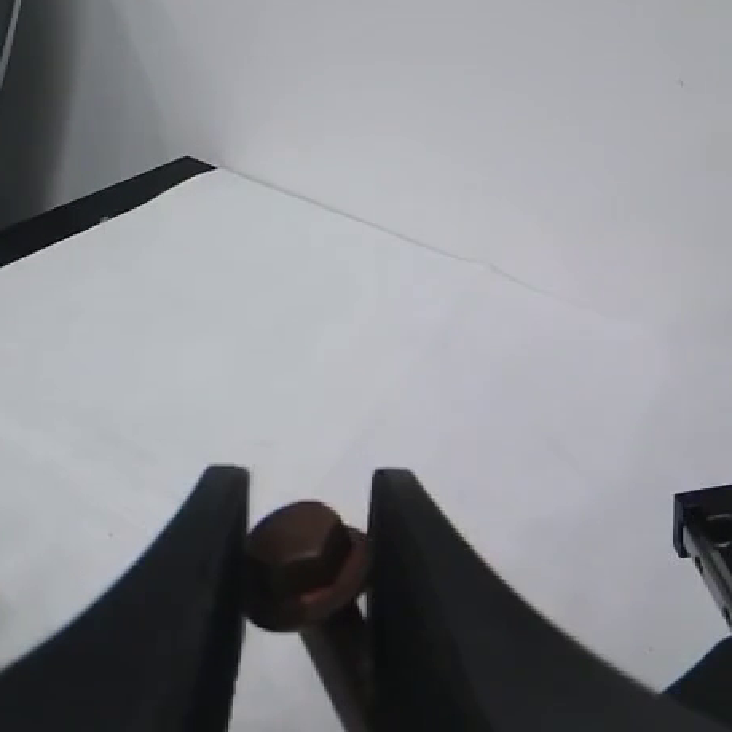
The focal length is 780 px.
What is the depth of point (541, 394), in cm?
51.4
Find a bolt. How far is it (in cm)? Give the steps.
Position in the image: (299, 570)
Edges: (249, 617), (362, 615)
Size in pixels = sqrt((362 - 249)^2 + (617 - 615)^2) = 113 px
True size ≈ 1.6 cm
Distance from the camera = focal length * true size / size in pixels = 780 * 1.6 / 113 = 11.0 cm
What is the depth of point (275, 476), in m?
0.424
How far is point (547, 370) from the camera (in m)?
0.537
